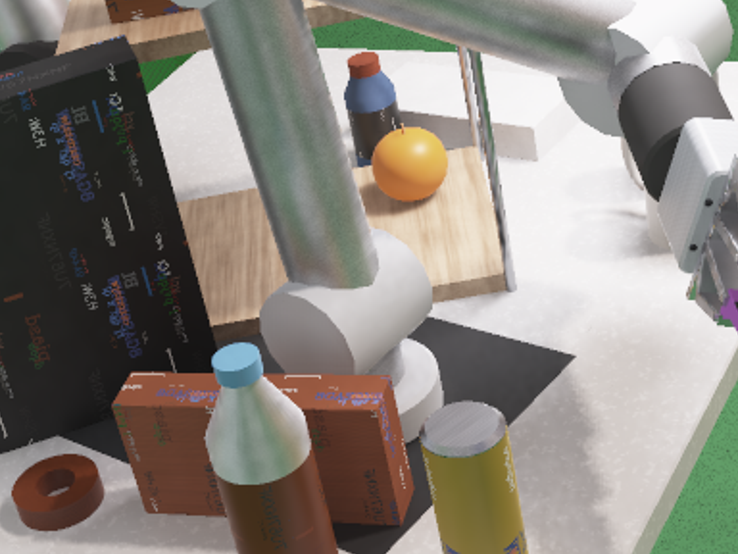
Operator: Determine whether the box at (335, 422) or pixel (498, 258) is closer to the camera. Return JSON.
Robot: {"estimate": "box at (335, 422)"}
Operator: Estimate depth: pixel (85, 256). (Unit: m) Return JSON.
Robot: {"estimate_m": 1.2}
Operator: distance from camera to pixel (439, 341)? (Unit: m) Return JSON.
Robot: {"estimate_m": 1.3}
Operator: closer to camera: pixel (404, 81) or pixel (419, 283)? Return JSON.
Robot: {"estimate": "pixel (419, 283)"}
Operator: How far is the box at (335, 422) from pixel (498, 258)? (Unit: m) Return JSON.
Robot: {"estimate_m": 0.3}
